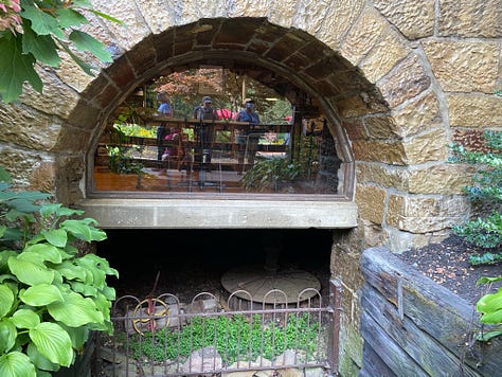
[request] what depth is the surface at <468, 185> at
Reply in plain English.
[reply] Close to 2.95 meters.
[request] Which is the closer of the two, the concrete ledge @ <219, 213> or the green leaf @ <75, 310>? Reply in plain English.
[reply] Pretty sure it's the green leaf.
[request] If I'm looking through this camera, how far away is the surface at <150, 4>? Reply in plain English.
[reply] It's 2.58 meters away.
